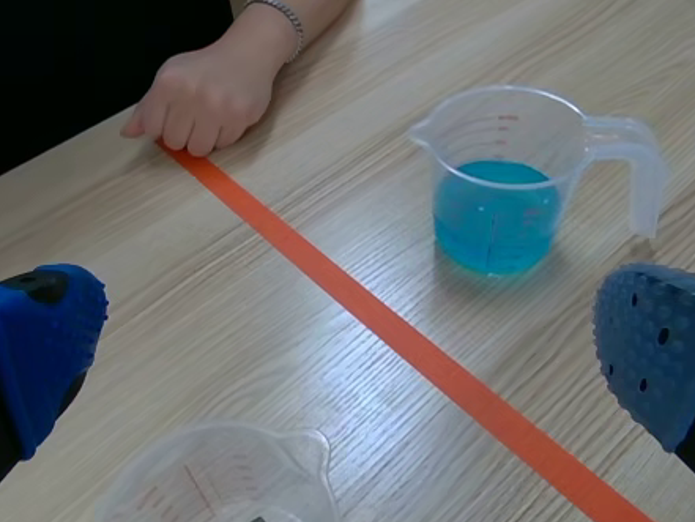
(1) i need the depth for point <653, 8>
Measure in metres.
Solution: 0.590
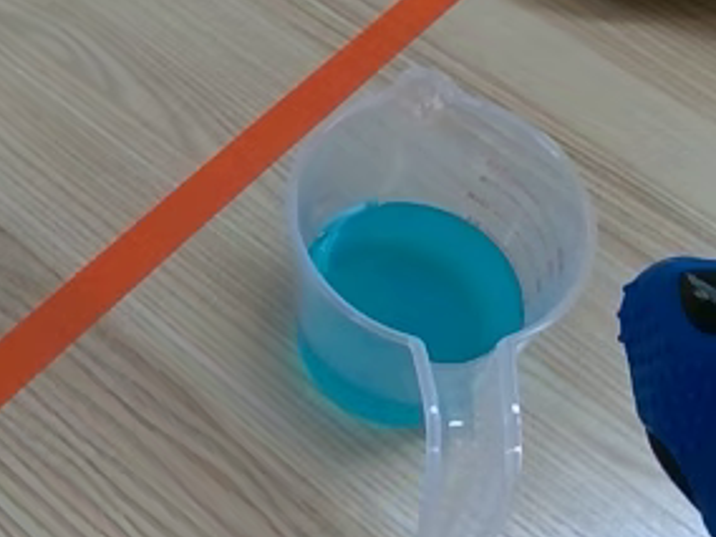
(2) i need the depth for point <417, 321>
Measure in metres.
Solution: 0.357
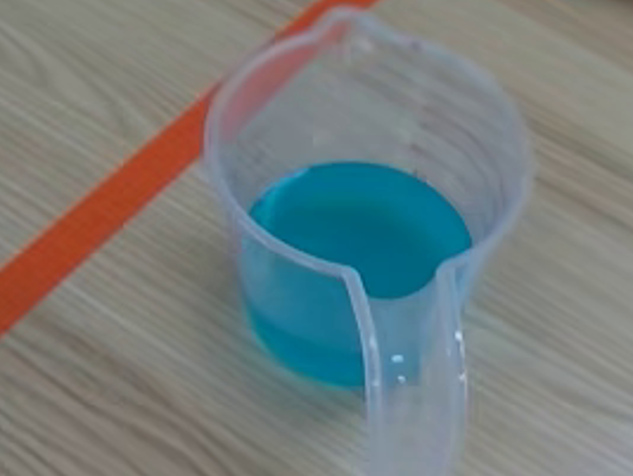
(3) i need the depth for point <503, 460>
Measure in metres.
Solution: 0.302
